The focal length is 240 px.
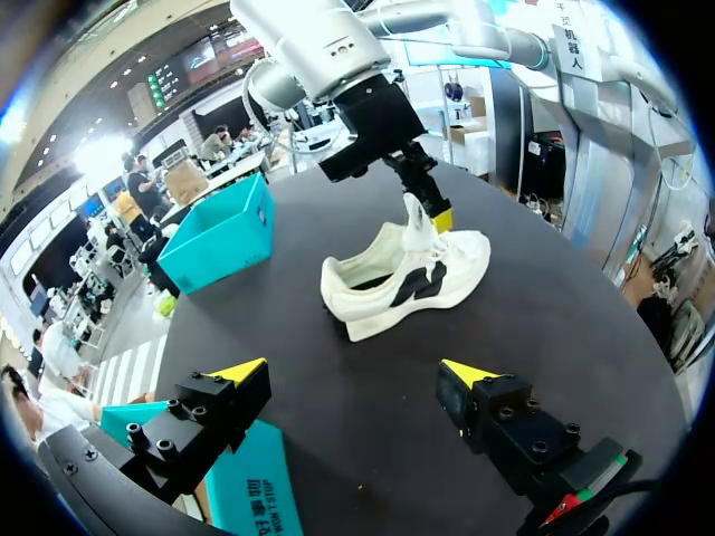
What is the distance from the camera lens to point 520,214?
0.46 meters

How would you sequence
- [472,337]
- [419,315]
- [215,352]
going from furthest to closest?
1. [215,352]
2. [419,315]
3. [472,337]

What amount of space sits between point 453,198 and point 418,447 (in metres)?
0.56

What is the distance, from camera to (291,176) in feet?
3.39

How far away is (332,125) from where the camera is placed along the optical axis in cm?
218.0

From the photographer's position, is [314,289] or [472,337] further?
[314,289]

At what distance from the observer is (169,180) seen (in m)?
1.55

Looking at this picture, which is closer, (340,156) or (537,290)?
(340,156)

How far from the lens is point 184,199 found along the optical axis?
67.83 inches

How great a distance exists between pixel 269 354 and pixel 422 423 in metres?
0.26

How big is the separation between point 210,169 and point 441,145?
11.706 ft

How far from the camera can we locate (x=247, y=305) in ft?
1.51

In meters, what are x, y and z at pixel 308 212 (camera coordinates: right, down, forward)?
(-0.139, -0.184, 0.689)

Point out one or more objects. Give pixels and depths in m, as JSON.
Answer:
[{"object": "shoe", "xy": [408, 278], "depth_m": 0.300}]

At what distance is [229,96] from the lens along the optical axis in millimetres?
4084

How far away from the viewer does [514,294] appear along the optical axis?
1.061 feet

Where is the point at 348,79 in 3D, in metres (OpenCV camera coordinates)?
(-0.006, -0.174, 0.159)

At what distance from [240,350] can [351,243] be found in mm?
319
